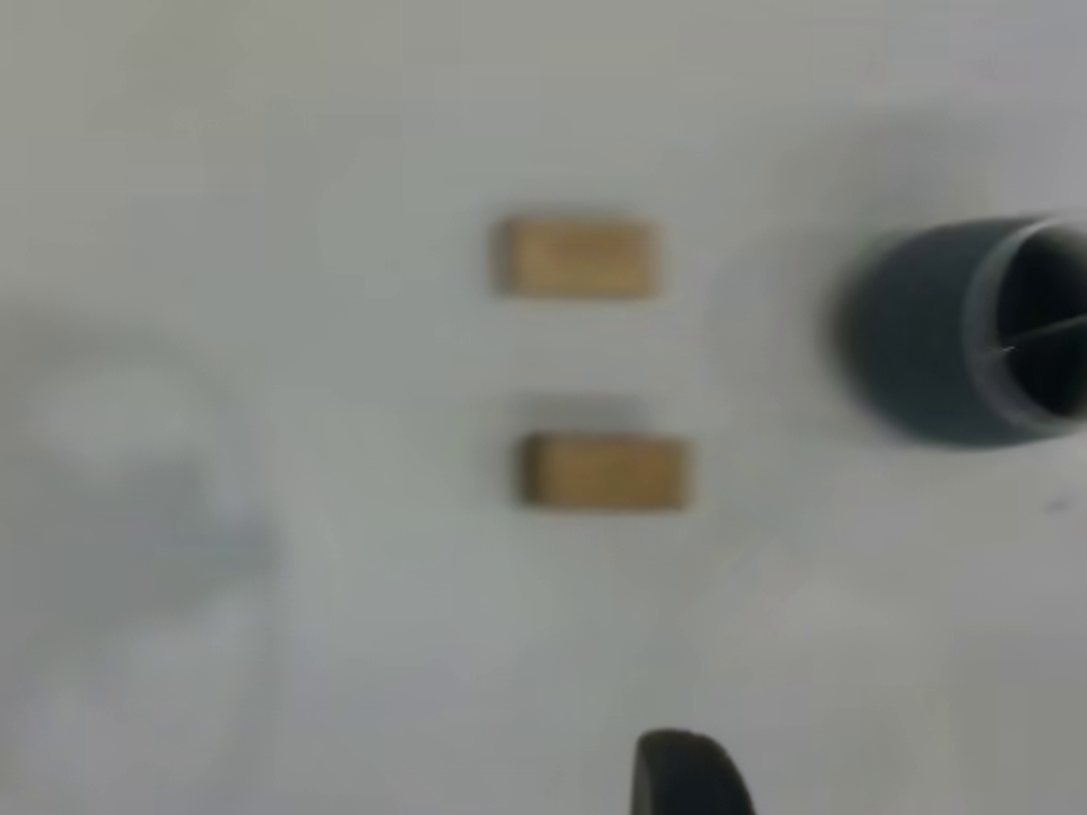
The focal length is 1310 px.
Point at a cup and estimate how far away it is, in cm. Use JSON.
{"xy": [948, 332], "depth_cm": 51.8}
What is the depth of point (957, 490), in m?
0.577
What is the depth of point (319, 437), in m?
0.521
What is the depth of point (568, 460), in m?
0.511
